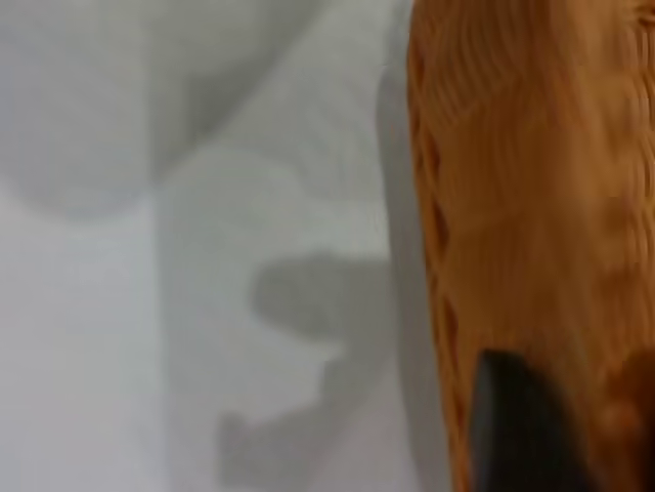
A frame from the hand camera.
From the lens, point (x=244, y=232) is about 25.9 centimeters away.
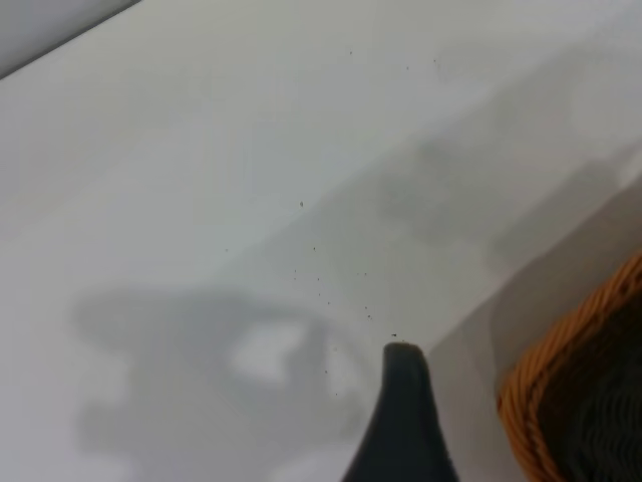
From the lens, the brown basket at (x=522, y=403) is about 34.2 centimeters away.
